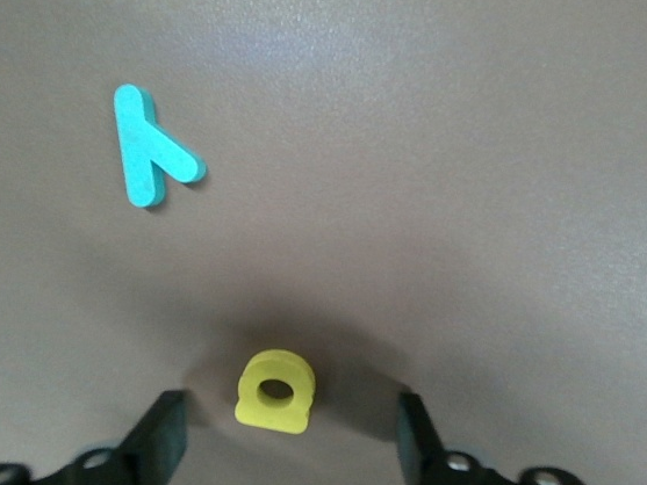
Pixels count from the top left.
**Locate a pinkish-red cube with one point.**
Not found.

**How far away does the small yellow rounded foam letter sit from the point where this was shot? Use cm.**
15.0

